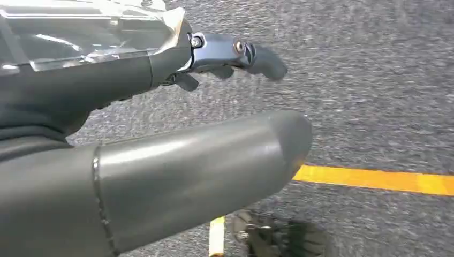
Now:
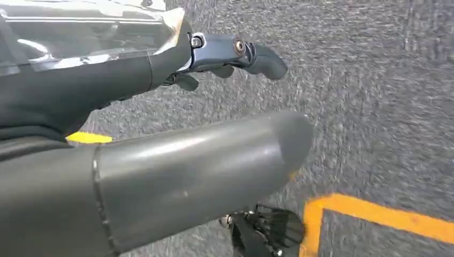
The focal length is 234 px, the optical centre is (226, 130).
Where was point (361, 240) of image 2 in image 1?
[342, 228]
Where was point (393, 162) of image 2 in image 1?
[366, 152]
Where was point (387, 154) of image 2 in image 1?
[361, 145]
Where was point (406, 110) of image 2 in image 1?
[376, 103]
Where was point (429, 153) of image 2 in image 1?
[398, 142]
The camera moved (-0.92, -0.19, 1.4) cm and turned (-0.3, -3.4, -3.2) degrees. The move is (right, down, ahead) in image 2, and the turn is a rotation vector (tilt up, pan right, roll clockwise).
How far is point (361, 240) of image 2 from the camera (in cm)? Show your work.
Same point in image 1: (342, 228)
Lens distortion: small
Without the rotation = (342, 228) rotated by (0.3, 3.4, 3.2) degrees = (354, 237)
Shift in x = 354 - 361 = -7 px, too small to triangulate
Depth by eye ≈ 51.3 cm
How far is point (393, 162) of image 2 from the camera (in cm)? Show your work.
Same point in image 1: (366, 152)
Lens distortion: small
Without the rotation = (366, 152) rotated by (0.3, 3.4, 3.2) degrees = (384, 160)
Shift in x = 384 - 393 = -9 px, too small to triangulate
Depth by eye ≈ 51.0 cm
